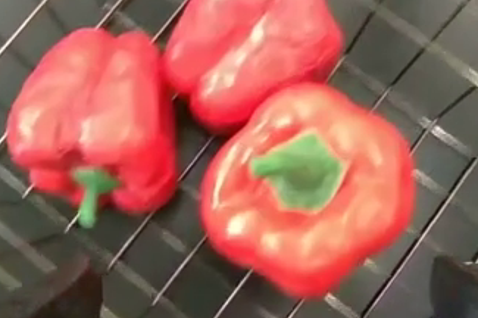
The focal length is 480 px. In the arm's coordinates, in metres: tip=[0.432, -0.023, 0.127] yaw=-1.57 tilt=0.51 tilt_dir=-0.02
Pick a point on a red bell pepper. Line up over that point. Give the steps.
Red bell pepper: at (90, 122)
Spot straight below the gripper: (253, 273)
Offset right in the picture ~ -0.063 m
Offset up in the picture ~ 0.058 m
Picture right, in the arm's axes = (cos(yaw), sin(yaw)) = (cos(-1.57), sin(-1.57)) = (0.001, -1.000)
Picture up, in the arm's axes = (-sin(yaw), cos(yaw)) = (1.000, 0.001)
Move = offset right * picture right + offset up * picture up = -0.063 * (0.001, -1.000) + 0.058 * (1.000, 0.001) = (0.058, 0.063) m
Goal = tip + move = (0.432, -0.023) + (0.058, 0.063) = (0.490, 0.040) m
Distance to move = sqrt(0.058**2 + 0.063**2) = 0.086 m
Lined up before moving (within 0.02 m)? 0.086 >= 0.02, so no
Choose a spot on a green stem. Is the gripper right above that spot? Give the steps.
Green stem: at (96, 180)
Spot straight below the gripper: (253, 273)
Offset right in the picture ~ -0.064 m
Offset up in the picture ~ 0.039 m
Picture right, in the arm's axes = (cos(yaw), sin(yaw)) = (cos(-1.57), sin(-1.57)) = (0.001, -1.000)
Picture up, in the arm's axes = (-sin(yaw), cos(yaw)) = (1.000, 0.001)
Move = offset right * picture right + offset up * picture up = -0.064 * (0.001, -1.000) + 0.039 * (1.000, 0.001) = (0.039, 0.064) m
Goal = tip + move = (0.432, -0.023) + (0.039, 0.064) = (0.471, 0.041) m
Distance to move = sqrt(0.039**2 + 0.064**2) = 0.075 m
Lined up (within 0.02 m)? 0.075 >= 0.02, so no
